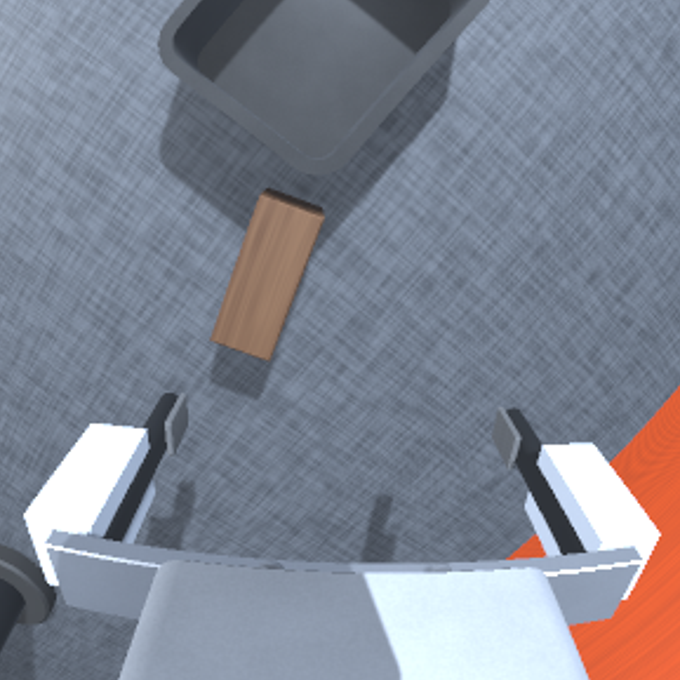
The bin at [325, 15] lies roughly 20.6 centimeters from the fingertips.
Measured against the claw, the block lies left.
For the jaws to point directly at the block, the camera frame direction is up.
